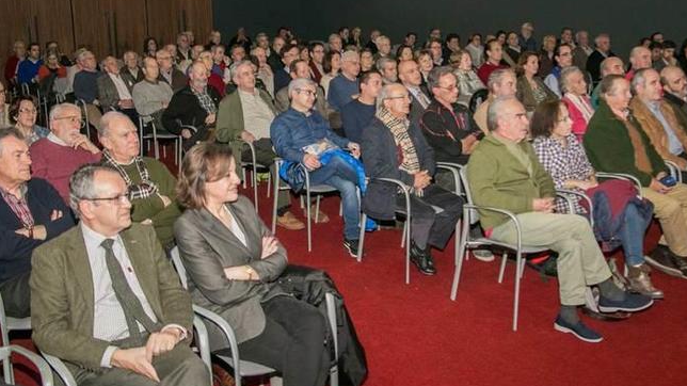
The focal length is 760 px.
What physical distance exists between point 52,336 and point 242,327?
28.4 inches

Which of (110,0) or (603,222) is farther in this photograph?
(110,0)

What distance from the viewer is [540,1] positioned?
1350cm

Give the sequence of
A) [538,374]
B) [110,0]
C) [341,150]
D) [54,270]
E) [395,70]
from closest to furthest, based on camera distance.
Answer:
[54,270]
[538,374]
[341,150]
[395,70]
[110,0]

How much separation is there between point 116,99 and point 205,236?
229 inches

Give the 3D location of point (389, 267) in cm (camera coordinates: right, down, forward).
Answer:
(32, 51, 524)

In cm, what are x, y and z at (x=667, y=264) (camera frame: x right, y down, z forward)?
(215, 48, 508)

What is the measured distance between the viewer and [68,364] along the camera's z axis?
110 inches

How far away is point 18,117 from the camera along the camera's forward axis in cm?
518

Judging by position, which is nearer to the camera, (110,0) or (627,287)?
(627,287)

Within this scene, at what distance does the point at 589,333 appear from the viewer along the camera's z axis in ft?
13.5

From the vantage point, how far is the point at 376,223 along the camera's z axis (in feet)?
19.6

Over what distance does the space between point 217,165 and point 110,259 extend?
0.58 m

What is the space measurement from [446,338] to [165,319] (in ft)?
5.91

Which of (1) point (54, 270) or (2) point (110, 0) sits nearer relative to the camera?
(1) point (54, 270)

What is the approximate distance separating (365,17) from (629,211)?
42.9 ft

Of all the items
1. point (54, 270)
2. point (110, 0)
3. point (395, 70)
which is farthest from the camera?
point (110, 0)

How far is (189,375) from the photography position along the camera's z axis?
2.66 metres

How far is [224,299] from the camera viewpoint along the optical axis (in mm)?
3065

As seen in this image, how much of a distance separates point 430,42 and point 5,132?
26.6ft

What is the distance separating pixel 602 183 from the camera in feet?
15.2

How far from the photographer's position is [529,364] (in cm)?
389

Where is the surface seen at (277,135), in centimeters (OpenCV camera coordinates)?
(-47, -41, 552)
